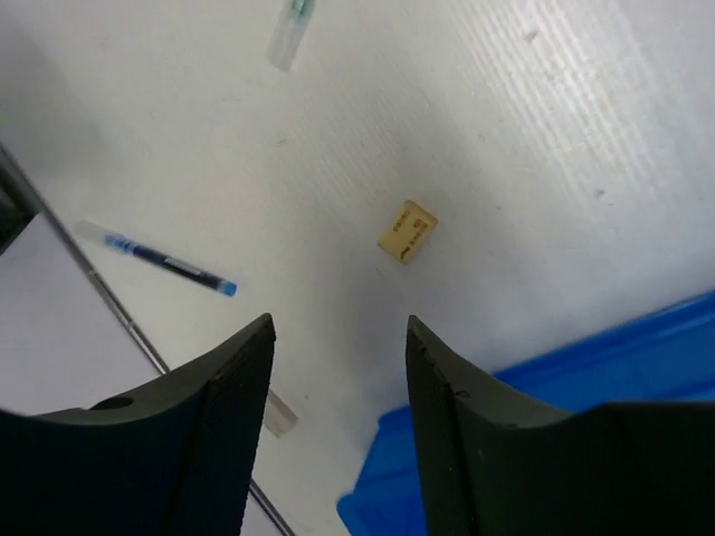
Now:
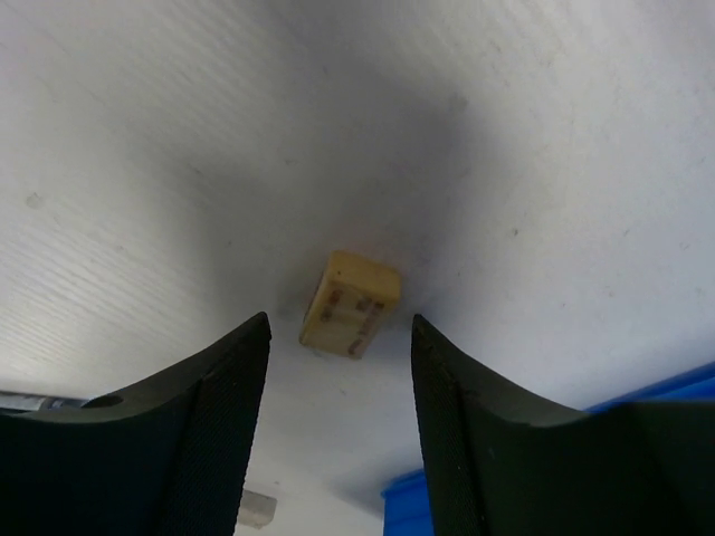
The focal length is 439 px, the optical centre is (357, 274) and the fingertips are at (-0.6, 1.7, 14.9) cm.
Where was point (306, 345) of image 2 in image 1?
[379, 246]
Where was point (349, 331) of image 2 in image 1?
[405, 240]
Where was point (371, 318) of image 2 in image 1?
[419, 233]
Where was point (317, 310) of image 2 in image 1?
[391, 226]
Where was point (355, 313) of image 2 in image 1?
[412, 228]
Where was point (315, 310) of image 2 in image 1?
[390, 226]
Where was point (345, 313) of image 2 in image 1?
[407, 226]
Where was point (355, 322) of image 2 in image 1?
[411, 233]
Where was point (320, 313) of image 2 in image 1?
[393, 226]
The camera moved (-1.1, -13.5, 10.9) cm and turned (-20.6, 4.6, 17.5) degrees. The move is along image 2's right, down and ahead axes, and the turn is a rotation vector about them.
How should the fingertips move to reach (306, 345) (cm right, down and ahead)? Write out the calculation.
Match in image 1: (379, 246)
Lens distortion: small
Corrected for the turn = (379, 246) rotated by (20.6, -4.6, -17.5) degrees = (308, 78)
Shift in y = 78 − 345 = -267 px
Pixels from centre = 78 − 274 = -196 px
Depth = (focal length × move down − pixels from centre × move ahead) / shift = (439 × (-13.5) − (-196) × 10.9) / (-267) = (-5926.5 − (-2136.4)) / (-267) = -3790.1 / (-267) = 14.2 cm
Right of the camera = (x − centre x) × depth / focal length = (306 − 357) × 14.2 / 439 = -1.6 cm
Down from the camera = (y − centre y) × depth / focal length = (345 − 274) × 14.2 / 439 = 2.3 cm
Offset = (right, down, depth) − fingertips = (-1.6, 2.3, 14.2) − (-0.6, 1.7, 14.9) = (-1.0, 0.6, -0.7) cm
Between the fingers? yes
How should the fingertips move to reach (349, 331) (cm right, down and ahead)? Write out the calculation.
Match in image 1: (405, 240)
Lens distortion: small
Corrected for the turn = (405, 240) rotated by (20.6, -4.6, -17.5) degrees = (333, 63)
Shift in y = 63 − 331 = -268 px
Pixels from centre = 63 − 274 = -211 px
Depth = (focal length × move down − pixels from centre × move ahead) / shift = (439 × (-13.5) − (-211) × 10.9) / (-268) = (-5926.5 − (-2299.9)) / (-268) = -3626.6 / (-268) = 13.5 cm
Right of the camera = (x − centre x) × depth / focal length = (349 − 357) × 13.5 / 439 = -0.2 cm
Down from the camera = (y − centre y) × depth / focal length = (331 − 274) × 13.5 / 439 = 1.8 cm
Offset = (right, down, depth) − fingertips = (-0.2, 1.8, 13.5) − (-0.6, 1.7, 14.9) = (0.4, 0.1, -1.4) cm
Between the fingers? maybe
